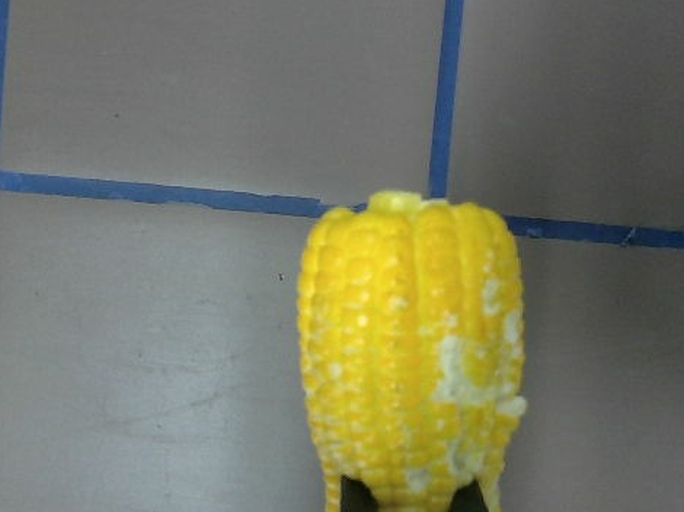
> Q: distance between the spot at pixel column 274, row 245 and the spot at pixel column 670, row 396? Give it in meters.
~0.238 meters
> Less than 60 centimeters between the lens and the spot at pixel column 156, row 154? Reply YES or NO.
YES
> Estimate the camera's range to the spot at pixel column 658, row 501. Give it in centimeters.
~37.3 centimeters
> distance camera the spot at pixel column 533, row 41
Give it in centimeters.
~37.3 centimeters
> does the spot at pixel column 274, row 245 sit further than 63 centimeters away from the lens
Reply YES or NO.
NO
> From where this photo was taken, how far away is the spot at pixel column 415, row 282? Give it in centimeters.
~14.2 centimeters
